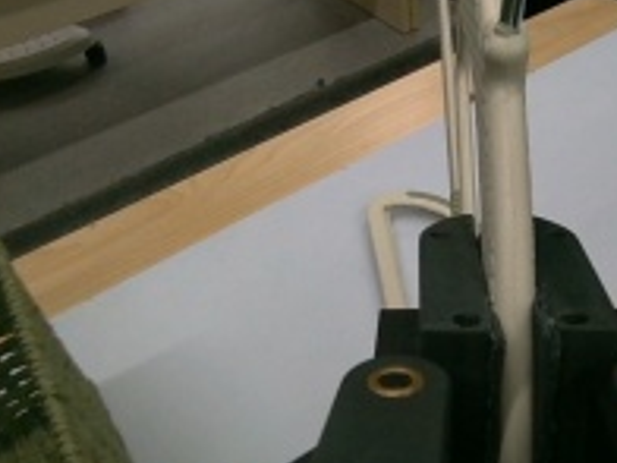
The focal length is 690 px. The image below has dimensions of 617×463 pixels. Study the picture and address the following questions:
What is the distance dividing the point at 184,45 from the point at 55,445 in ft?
5.52

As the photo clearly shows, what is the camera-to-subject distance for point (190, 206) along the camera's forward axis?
551mm

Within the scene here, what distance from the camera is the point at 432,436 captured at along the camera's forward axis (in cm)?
6.3

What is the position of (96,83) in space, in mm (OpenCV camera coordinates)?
(-533, -380, 1862)

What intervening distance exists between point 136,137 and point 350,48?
0.58m

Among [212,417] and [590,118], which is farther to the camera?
[590,118]

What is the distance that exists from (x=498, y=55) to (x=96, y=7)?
147.6 cm

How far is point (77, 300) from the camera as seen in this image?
49.1 centimetres

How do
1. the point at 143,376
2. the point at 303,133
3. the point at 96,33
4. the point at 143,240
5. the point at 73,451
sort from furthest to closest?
the point at 96,33 → the point at 303,133 → the point at 143,240 → the point at 143,376 → the point at 73,451

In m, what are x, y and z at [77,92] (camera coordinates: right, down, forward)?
(-0.573, -0.350, 1.842)

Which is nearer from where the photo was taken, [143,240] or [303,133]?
[143,240]

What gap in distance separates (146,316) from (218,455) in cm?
11.5

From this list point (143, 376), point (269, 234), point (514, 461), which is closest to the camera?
point (514, 461)

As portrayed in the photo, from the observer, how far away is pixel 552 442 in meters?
0.08

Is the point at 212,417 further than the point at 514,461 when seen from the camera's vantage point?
Yes

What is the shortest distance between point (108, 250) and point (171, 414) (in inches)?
6.70

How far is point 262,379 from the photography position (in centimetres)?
40.1

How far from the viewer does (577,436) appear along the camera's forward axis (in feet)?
0.26

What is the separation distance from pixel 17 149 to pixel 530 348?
177.5 centimetres

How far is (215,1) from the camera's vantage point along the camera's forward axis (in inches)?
82.61

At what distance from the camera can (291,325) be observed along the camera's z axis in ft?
1.40

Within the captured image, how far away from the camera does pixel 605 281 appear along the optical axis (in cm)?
40.5

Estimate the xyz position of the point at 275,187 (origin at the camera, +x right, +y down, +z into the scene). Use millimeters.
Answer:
(-24, -35, 551)
